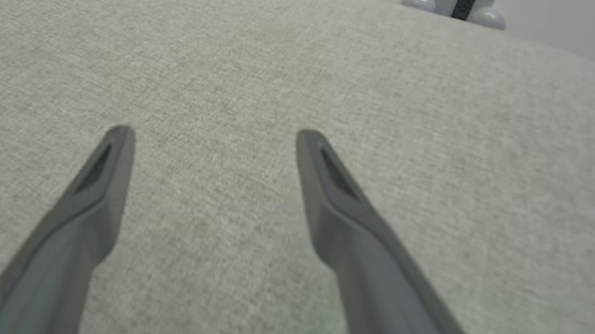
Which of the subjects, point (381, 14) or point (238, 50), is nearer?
point (238, 50)

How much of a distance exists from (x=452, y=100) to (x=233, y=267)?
0.12 metres

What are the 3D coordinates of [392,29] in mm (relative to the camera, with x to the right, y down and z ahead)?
(49, -71, 218)

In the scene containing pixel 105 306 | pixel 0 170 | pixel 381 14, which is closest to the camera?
pixel 105 306

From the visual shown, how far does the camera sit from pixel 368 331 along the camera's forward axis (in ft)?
0.23

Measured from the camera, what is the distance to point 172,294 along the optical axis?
0.10 m

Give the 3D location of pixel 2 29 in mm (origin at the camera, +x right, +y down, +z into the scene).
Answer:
(-141, -66, 171)

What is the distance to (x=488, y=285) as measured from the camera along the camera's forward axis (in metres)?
0.12

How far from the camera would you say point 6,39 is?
0.543 feet

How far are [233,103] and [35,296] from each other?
109mm

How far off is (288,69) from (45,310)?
0.14 metres

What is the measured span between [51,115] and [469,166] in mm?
148

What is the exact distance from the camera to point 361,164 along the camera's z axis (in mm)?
143

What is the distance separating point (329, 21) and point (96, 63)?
119 millimetres

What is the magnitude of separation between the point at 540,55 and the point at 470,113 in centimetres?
8.4

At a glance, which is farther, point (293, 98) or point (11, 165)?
point (293, 98)

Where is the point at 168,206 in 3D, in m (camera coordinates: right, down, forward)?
(-0.038, 0.012, 0.121)

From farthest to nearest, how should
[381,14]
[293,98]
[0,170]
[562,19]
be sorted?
[562,19], [381,14], [293,98], [0,170]

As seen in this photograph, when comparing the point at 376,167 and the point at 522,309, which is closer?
the point at 522,309

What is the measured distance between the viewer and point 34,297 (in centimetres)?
5.8

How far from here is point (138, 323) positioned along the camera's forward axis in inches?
3.89

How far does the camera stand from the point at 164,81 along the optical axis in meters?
0.16

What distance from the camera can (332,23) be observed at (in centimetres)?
21.3
